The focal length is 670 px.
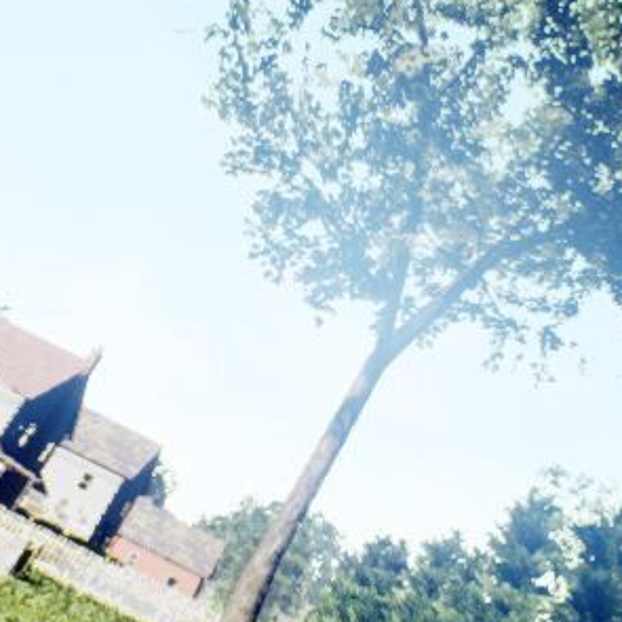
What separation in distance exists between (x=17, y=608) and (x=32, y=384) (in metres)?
29.7

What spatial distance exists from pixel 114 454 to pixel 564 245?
1945 inches

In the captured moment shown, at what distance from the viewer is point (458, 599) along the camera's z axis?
3771 centimetres

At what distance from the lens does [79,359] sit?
153ft

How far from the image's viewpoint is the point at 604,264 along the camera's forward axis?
19.2m

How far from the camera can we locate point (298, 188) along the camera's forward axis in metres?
15.8

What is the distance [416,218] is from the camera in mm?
17157

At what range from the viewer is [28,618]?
13.1 metres

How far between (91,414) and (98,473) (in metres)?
7.87

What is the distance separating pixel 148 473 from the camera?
213ft

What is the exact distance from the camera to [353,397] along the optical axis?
52.8 ft

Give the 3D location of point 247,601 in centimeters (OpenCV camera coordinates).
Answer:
(-126, 603, 1409)

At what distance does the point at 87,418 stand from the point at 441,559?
115 ft

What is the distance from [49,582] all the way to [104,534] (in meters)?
40.1

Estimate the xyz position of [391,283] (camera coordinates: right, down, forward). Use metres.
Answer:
(1.88, -0.63, 15.36)

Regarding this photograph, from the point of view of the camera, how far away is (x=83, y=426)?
60.9m

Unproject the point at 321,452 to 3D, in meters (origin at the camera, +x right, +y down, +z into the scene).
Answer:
(0.29, 3.25, 15.52)
